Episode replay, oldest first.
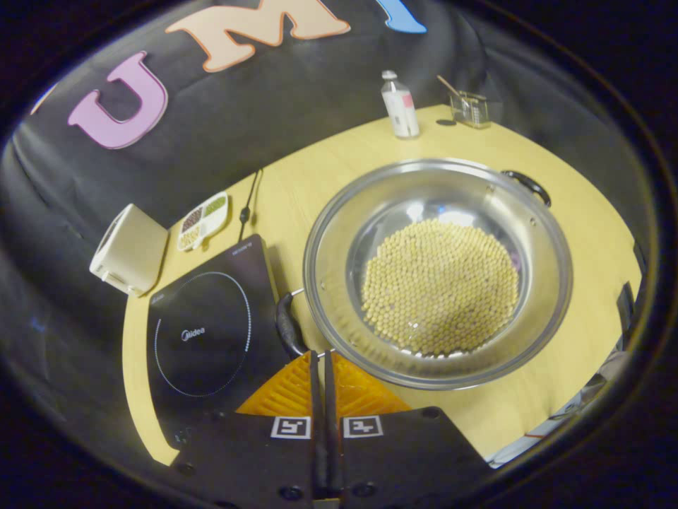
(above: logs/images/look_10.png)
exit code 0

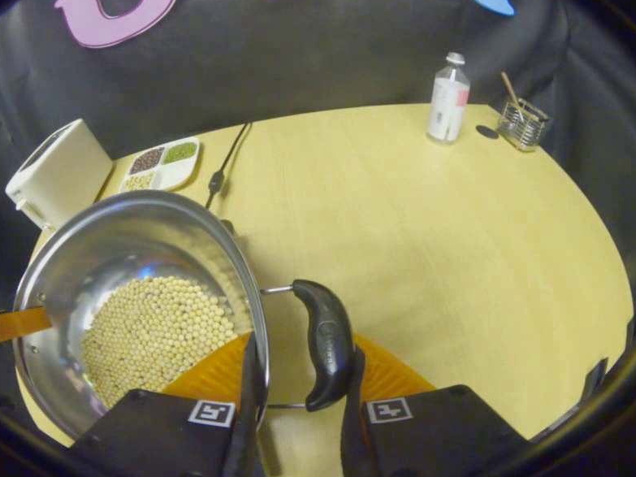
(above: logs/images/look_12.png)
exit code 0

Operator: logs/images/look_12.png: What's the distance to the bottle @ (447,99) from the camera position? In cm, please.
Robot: 32.9
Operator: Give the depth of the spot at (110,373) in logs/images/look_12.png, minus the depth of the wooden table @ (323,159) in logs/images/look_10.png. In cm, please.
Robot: -32.1
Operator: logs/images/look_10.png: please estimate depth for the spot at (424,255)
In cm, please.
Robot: 27.6
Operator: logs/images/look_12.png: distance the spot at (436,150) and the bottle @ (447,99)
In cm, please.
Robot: 10.7
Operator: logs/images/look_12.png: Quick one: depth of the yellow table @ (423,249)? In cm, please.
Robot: 29.7
